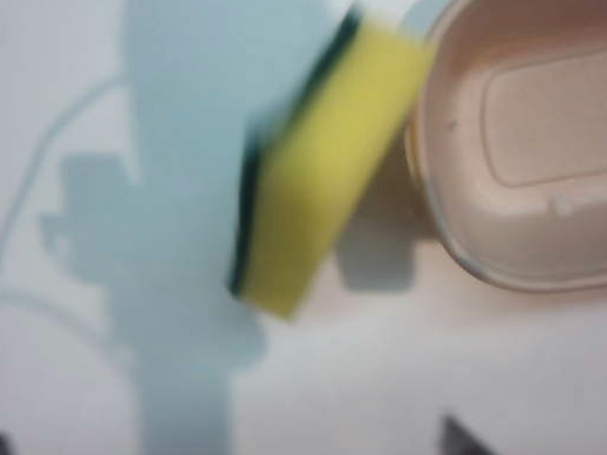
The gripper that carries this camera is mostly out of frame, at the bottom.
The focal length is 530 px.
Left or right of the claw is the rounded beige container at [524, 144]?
right
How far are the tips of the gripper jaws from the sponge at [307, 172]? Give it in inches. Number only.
3
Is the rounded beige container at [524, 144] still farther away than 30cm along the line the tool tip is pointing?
No
